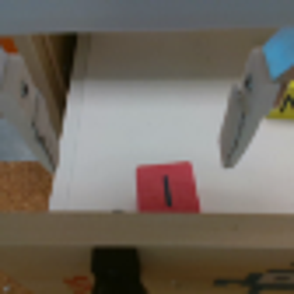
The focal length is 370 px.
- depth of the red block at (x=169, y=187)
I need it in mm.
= 210
